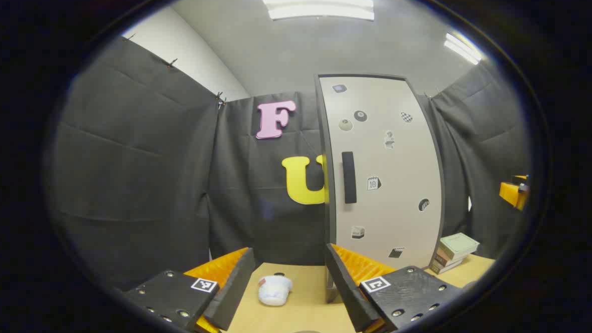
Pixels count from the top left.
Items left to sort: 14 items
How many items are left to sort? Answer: 14 items
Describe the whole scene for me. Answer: A gripper with two dark jaws and orange parts points over a light wooden surface, where a small white object sits between the jaws. Behind it are dark curtains with a pink letter F and a yellow letter U, and a tall pale door with a dark handle and several small stickers or magnets. A small stack of books or similar flat items sits off to the right.
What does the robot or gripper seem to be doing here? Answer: Possibly reaching for the white object
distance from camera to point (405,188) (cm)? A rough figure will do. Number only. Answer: 39
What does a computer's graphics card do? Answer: It produces the images that a computer shows on its screen.
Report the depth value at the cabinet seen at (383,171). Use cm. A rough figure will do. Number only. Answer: 42
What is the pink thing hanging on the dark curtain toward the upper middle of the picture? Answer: It is a large pink letter F.
